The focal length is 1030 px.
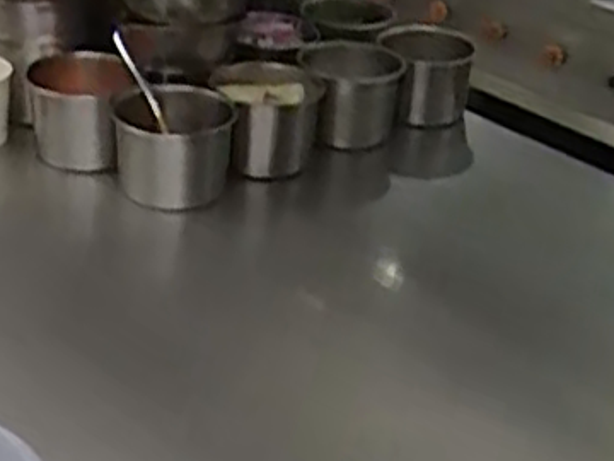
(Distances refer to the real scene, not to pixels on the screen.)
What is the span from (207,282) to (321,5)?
0.441 metres

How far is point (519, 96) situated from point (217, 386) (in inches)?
57.88

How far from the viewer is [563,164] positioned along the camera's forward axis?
115.7cm

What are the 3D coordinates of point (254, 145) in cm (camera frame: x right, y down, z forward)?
(-5.2, -8.5, 104.2)

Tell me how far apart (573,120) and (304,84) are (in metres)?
1.135

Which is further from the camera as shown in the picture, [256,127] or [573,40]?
[573,40]

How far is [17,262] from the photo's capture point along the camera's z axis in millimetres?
995

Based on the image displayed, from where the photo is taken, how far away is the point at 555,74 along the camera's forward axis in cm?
202.2

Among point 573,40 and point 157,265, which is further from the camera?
point 573,40

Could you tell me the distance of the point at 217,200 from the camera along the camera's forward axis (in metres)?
1.028

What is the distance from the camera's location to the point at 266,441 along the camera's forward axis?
860 millimetres

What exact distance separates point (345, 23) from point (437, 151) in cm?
19.3

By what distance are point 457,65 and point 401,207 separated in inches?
7.11

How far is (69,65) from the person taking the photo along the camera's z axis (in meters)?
1.086

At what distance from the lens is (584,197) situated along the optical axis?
1138 millimetres

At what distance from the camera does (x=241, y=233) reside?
1009 millimetres

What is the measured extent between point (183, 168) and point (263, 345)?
20.3 centimetres

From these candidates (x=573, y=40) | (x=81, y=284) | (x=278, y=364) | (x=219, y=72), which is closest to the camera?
(x=278, y=364)

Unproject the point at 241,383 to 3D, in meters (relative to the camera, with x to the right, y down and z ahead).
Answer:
(-0.056, 0.131, 0.889)

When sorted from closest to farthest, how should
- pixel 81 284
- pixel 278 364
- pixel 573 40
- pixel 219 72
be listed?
pixel 278 364 → pixel 81 284 → pixel 219 72 → pixel 573 40

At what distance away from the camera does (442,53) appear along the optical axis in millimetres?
1151

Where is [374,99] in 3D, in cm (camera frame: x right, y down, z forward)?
(7.2, -13.9, 109.7)

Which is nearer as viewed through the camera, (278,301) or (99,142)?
(278,301)
